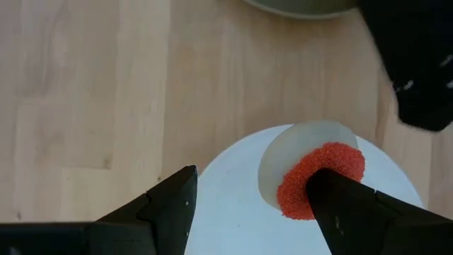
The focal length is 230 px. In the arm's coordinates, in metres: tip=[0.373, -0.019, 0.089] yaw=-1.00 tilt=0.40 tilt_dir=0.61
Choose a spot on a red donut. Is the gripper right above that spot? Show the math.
Red donut: at (301, 176)
Spot straight below the gripper: (241, 157)
Offset right in the picture ≈ 0.023 m
Offset up in the picture ≈ -0.002 m
Picture right, in the arm's axes = (cos(yaw), sin(yaw)) = (cos(-1.00), sin(-1.00)) = (0.540, -0.841)
Picture up, in the arm's axes = (-sin(yaw), cos(yaw)) = (0.841, 0.540)
Move = offset right · picture right + offset up · picture up = 0.023 · (0.540, -0.841) + (-0.002) · (0.841, 0.540) = (0.011, -0.020) m
Target = tip + move = (0.373, -0.019) + (0.011, -0.020) = (0.384, -0.039) m
Length of the move = √(0.011² + (-0.020)²) = 0.023 m
Lined up (within 0.02 m)? 0.023 ≥ 0.02, so no
